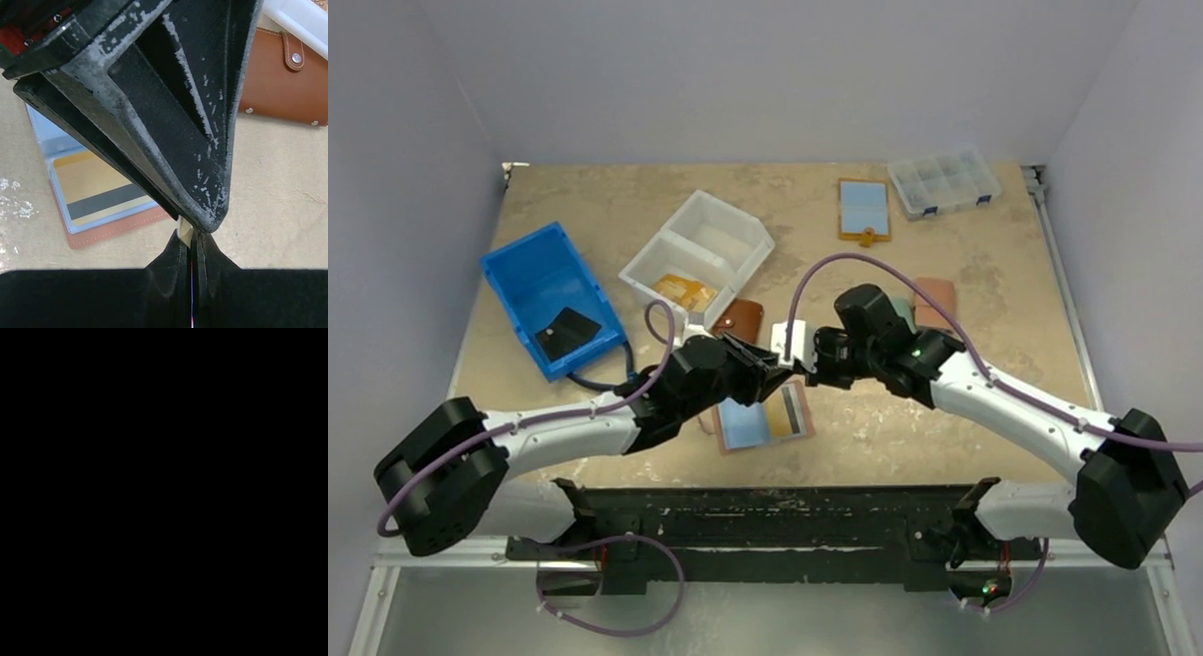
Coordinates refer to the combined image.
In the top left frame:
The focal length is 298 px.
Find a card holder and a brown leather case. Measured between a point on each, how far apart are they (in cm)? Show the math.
Card holder: pixel (107, 229), depth: about 23.7 cm
Brown leather case: pixel (292, 76), depth: about 27.6 cm
Offset in the image plane: about 20.9 cm
Depth offset = 27.6 - 23.7 = 3.9 cm
Distance = sqrt(offset in the image plane^2 + depth offset^2) = sqrt(20.9^2 + 3.9^2) = 21.3 cm
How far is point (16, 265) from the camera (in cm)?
22.5
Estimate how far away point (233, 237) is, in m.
0.275
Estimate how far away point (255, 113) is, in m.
0.275
